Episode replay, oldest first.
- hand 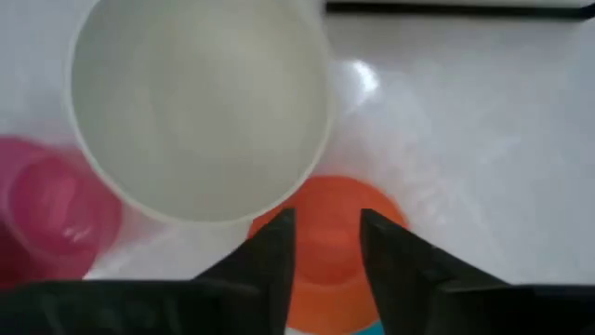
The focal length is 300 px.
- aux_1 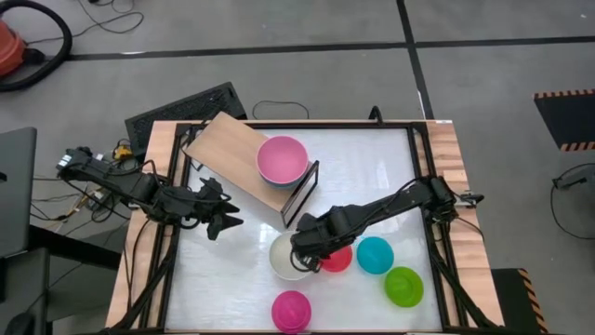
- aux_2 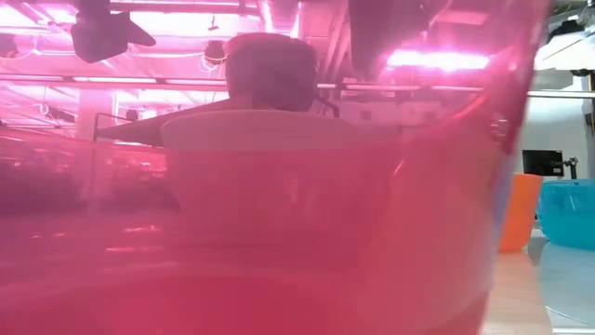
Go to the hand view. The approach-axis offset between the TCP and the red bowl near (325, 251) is 10.6 cm.
